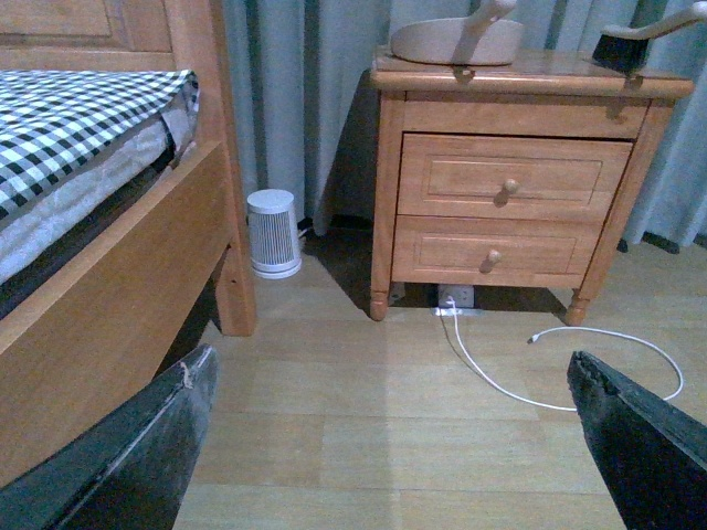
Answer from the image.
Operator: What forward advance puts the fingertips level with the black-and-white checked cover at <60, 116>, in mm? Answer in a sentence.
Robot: Along the tool axis, the black-and-white checked cover at <60, 116> sits beyond the tool tip by 341 mm.
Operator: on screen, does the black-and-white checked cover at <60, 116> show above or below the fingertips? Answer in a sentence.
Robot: The black-and-white checked cover at <60, 116> appears above the fingertips in the picture.
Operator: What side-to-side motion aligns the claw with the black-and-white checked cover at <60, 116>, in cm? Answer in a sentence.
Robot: I need to move sideways to line up with the black-and-white checked cover at <60, 116>, and the move is 27.7 cm to the left.
